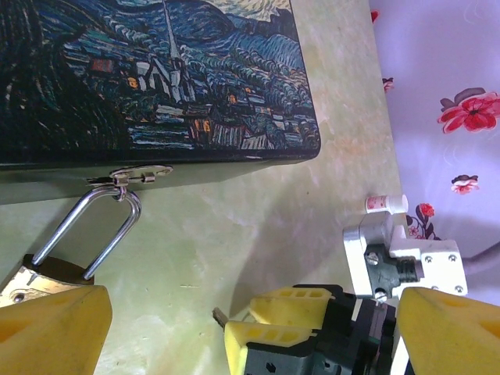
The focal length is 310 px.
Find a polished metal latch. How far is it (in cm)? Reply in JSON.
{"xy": [144, 173], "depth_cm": 10.9}
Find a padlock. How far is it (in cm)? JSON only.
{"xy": [41, 275], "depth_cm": 12.2}
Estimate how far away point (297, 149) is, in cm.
17.0
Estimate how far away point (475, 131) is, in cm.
57.4
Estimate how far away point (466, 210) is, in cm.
57.7
